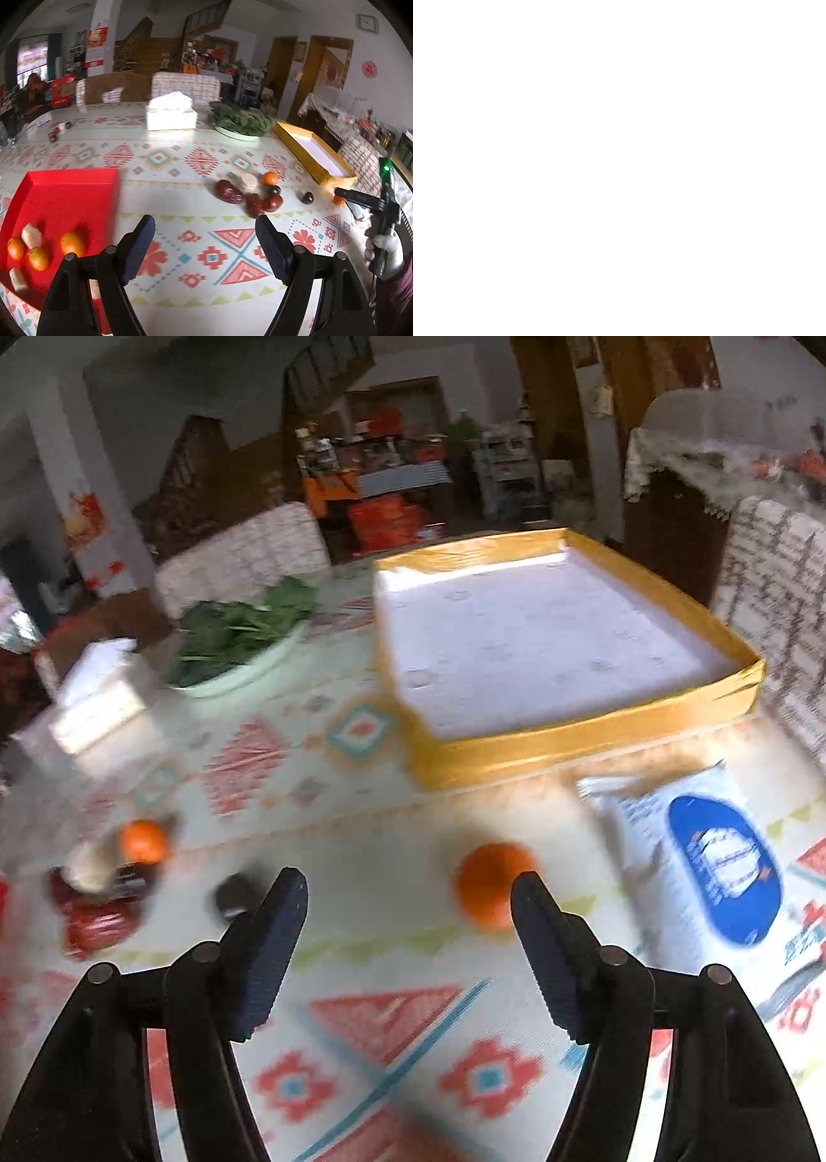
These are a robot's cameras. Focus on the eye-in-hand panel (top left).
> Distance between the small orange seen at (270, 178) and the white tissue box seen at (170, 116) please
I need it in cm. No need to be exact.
29
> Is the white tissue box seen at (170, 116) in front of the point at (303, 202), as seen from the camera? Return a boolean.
False
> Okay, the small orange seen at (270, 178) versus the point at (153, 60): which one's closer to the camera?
small orange seen at (270, 178)
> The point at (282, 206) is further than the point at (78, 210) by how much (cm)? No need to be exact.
9
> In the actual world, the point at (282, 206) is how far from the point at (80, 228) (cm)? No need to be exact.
34
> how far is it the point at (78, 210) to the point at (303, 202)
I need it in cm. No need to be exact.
42
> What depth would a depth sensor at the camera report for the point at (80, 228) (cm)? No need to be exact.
16
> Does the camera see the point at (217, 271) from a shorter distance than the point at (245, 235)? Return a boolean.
True
